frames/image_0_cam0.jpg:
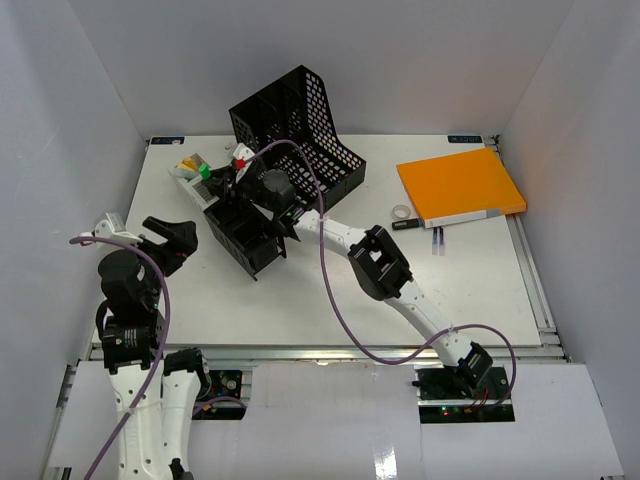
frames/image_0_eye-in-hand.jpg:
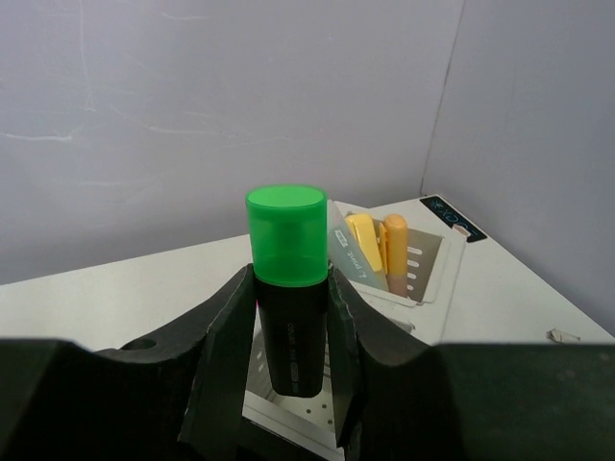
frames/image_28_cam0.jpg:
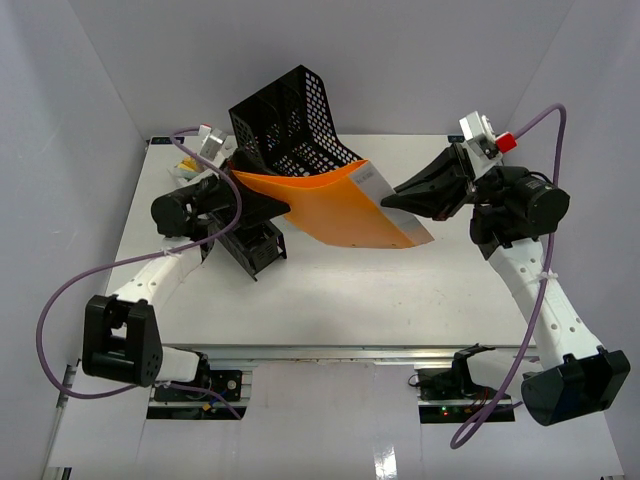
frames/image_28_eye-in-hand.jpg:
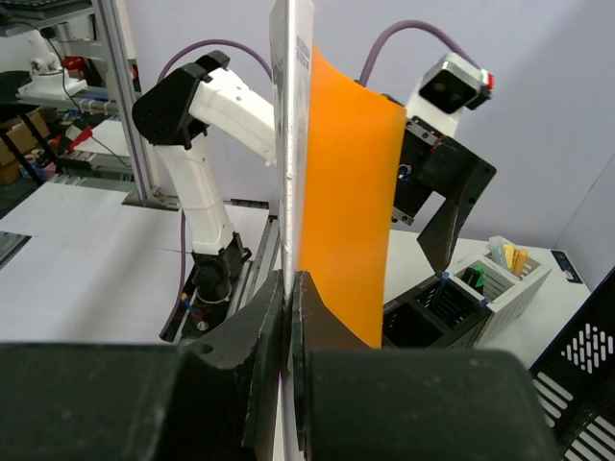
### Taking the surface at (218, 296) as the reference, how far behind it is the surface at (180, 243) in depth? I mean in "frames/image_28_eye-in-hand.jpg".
15.4 cm.

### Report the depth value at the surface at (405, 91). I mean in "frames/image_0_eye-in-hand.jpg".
48.5 cm.

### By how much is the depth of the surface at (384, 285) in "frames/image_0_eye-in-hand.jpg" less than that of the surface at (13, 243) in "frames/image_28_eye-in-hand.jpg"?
54.3 cm.

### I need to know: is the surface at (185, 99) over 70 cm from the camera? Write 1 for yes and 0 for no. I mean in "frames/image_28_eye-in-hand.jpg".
0

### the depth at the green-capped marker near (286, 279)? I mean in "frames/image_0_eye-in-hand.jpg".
12.5 cm.

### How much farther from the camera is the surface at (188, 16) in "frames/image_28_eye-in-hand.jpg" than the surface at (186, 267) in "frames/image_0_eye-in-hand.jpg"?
29.1 cm.

